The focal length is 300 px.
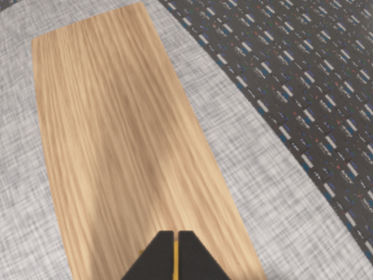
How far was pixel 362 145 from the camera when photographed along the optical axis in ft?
4.399

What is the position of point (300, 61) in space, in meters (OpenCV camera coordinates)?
(0.632, -0.425, 1.548)

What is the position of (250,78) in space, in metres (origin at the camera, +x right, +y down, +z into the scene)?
(0.326, -0.310, 1.500)

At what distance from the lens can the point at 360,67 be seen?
1.540 m

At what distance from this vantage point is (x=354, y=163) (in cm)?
130.3

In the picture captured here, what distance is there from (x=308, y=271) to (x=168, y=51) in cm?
34.9

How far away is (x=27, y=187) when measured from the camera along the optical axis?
13.67 inches

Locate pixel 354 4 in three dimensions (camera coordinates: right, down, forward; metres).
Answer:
(1.201, -0.947, 1.775)

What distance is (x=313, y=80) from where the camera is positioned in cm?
149.8

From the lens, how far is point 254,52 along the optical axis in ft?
5.157

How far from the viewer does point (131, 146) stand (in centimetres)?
37.0

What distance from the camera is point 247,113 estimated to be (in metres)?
0.387

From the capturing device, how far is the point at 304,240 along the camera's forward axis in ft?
1.048

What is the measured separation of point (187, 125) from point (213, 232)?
136 mm
